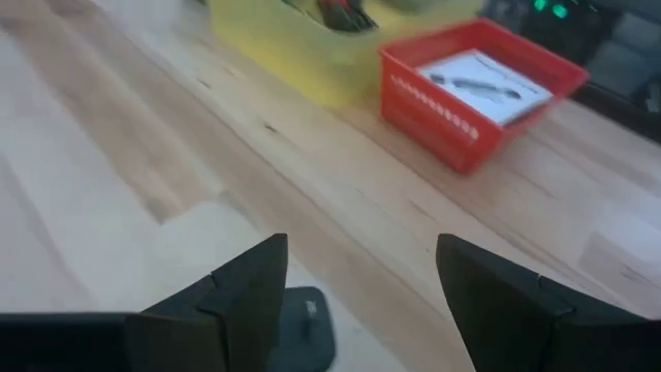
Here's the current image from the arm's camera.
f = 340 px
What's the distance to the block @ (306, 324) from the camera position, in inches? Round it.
5
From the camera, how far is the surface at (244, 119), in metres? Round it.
0.26
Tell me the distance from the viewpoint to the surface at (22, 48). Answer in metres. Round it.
0.27
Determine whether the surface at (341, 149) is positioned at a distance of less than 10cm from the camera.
nope
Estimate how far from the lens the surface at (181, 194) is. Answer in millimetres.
203
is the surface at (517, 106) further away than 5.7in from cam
yep
